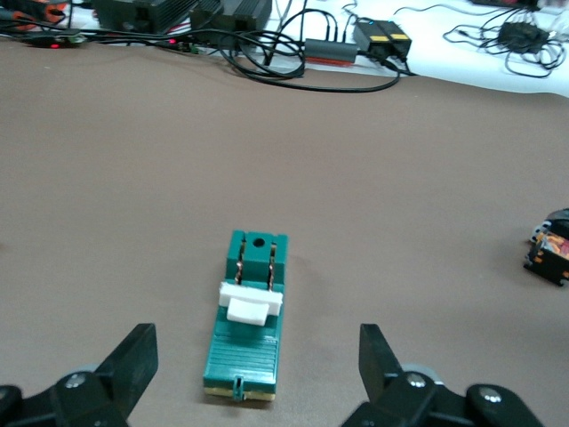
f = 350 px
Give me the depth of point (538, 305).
That's 11 inches.
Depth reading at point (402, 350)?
Close to 10 inches.
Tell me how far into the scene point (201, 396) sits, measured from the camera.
It's 8 inches away.
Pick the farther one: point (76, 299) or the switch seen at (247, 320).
Probably point (76, 299).
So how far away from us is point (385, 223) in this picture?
Somewhere near 13 inches.
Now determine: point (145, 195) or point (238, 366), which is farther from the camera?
Point (145, 195), by depth.
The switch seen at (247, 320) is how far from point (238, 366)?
Roughly 1 inch in a straight line.
